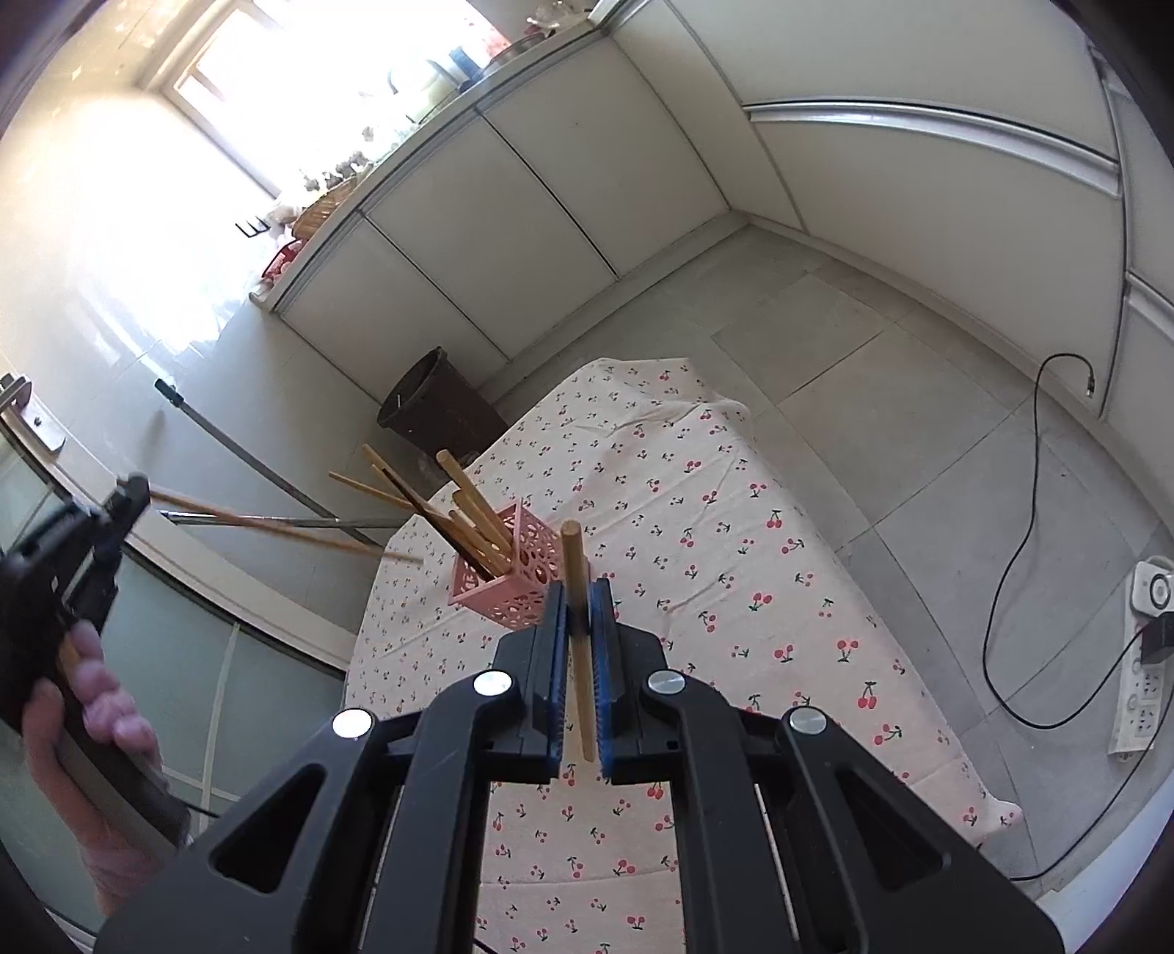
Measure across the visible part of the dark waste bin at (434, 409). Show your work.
Actual span ≈ 21.5 cm
Edges: (409, 441), (472, 387)
Span in pixels = √((472 − 409)² + (441 − 387)²) = 83 px
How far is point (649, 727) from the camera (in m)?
0.07
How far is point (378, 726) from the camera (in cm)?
6.4
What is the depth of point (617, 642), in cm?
9.1
